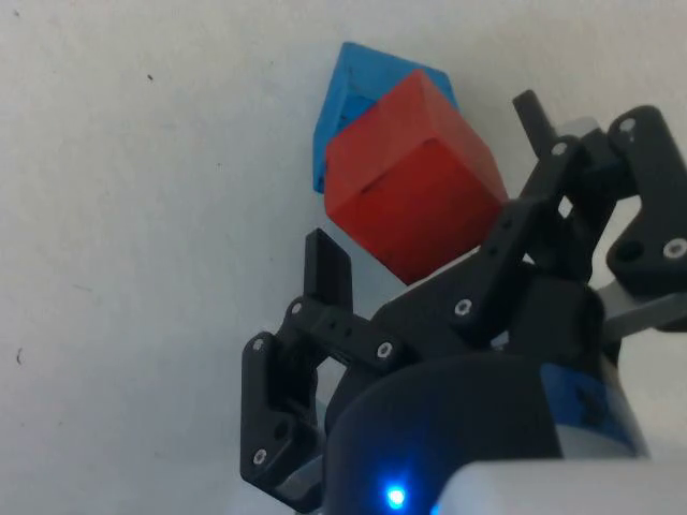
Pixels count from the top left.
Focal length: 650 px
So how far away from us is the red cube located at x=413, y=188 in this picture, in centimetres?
21.8
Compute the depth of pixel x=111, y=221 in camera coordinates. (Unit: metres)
0.347
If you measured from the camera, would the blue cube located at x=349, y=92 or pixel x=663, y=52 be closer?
blue cube located at x=349, y=92
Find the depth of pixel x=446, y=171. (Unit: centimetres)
21.3
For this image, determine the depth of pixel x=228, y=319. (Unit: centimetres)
39.5
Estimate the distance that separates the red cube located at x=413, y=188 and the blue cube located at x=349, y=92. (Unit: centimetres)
5.8
